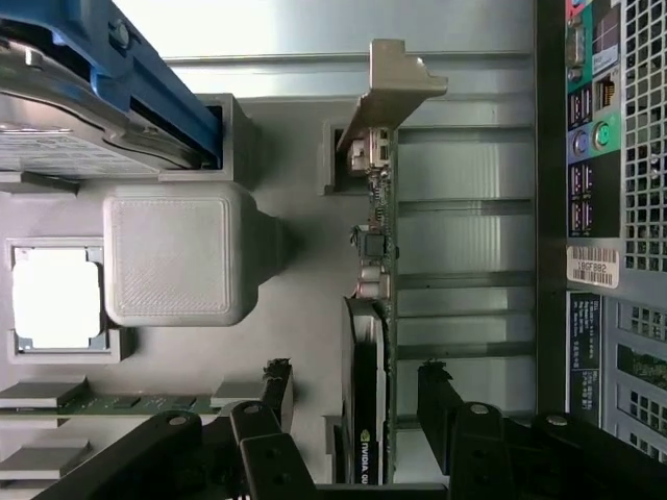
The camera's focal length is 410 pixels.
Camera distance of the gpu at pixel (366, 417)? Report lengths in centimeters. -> 14.7 cm.
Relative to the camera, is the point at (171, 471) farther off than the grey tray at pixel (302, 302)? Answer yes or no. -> No.
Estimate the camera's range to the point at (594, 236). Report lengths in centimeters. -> 18.6 cm.
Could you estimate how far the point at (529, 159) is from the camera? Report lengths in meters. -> 0.219 m.
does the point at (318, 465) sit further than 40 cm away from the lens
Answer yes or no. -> No.
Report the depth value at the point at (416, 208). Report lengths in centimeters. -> 22.3 cm.
